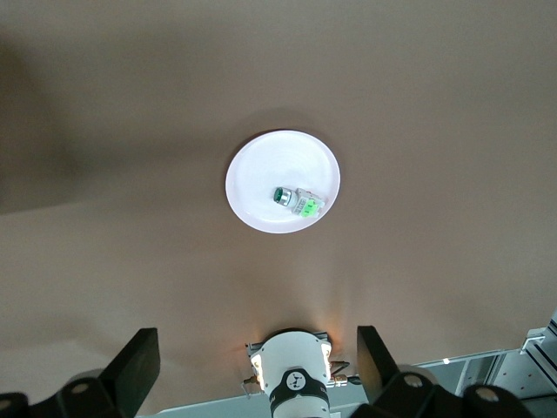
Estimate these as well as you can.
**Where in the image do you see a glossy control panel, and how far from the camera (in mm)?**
I'd need a view that shows the glossy control panel, and this one doesn't.

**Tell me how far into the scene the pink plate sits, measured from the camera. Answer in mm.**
~536 millimeters

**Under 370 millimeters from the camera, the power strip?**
I can't answer that: there isn't a power strip in the photo.

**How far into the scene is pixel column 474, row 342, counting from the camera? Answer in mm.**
~873 millimeters

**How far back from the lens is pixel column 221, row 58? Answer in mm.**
~450 millimeters

